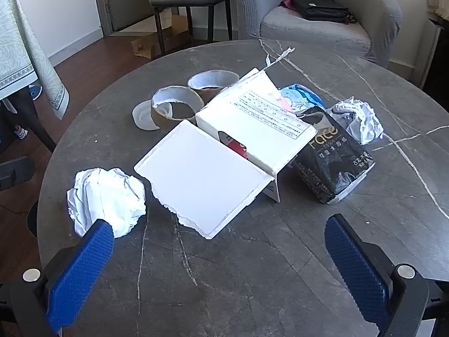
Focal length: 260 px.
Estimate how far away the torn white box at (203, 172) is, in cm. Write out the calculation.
Physical size: about 5.2 cm
Endpoints: (168, 208), (228, 148)
Size in the image = sqrt((228 - 168)^2 + (208 - 148)^2) = 85 px
Distance = focal length * physical size / size in the image = 260 * 5.2 / 85 = 15.9 cm
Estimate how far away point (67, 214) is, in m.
0.176
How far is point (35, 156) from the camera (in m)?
0.993
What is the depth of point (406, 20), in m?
1.178
